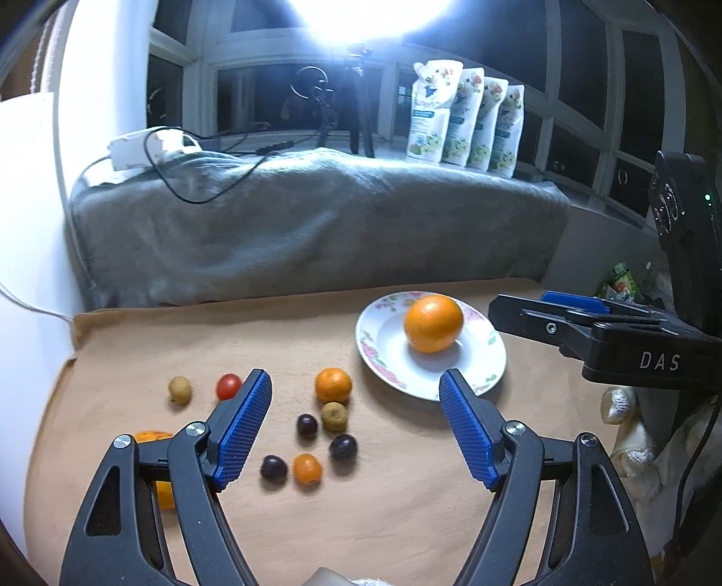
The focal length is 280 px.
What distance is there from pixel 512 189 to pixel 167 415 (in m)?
0.544

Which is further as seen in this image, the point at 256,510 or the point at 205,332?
the point at 205,332

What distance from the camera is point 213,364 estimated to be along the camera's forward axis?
28.3 cm

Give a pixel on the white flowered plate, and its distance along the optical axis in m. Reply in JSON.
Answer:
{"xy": [489, 361], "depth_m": 0.291}

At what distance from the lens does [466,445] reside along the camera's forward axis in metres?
0.077

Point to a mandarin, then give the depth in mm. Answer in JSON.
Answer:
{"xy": [332, 384], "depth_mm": 249}

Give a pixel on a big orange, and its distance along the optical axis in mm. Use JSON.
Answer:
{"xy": [433, 322], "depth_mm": 288}

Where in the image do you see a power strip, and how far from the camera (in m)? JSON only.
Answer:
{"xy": [139, 151], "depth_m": 0.233}

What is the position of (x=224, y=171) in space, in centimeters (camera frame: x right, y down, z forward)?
(-15.1, -14.8, 27.0)

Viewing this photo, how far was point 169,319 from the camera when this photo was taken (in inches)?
12.65

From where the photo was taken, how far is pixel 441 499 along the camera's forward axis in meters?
0.181

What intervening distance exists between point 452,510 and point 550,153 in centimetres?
162.1

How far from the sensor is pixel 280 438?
0.741 feet

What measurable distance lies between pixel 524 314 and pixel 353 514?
0.192 m

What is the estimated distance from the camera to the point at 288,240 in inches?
12.48

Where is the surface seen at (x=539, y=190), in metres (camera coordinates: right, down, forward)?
(0.315, -0.187, 0.372)

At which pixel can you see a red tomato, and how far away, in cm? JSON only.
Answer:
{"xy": [229, 386], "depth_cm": 24.0}

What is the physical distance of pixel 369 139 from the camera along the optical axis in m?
0.370

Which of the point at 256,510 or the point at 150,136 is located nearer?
the point at 256,510

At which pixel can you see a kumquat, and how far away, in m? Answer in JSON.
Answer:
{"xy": [307, 469], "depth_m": 0.190}

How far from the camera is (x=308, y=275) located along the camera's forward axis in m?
0.346

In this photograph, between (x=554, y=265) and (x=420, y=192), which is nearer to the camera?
(x=420, y=192)

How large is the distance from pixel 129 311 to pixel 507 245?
60.1 cm
